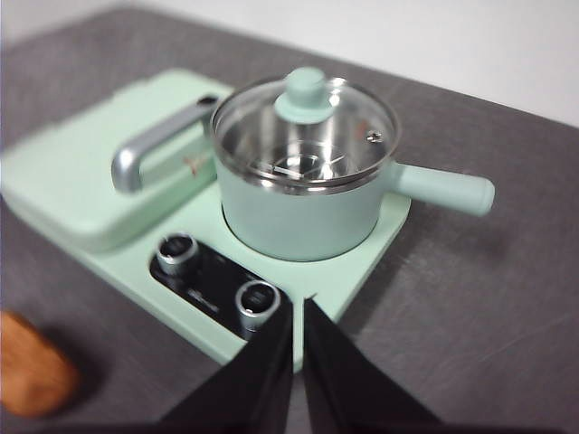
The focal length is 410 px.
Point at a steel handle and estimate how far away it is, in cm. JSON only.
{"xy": [125, 166], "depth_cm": 34.3}
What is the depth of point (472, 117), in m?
0.623
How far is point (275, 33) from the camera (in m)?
0.816
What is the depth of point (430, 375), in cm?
34.3
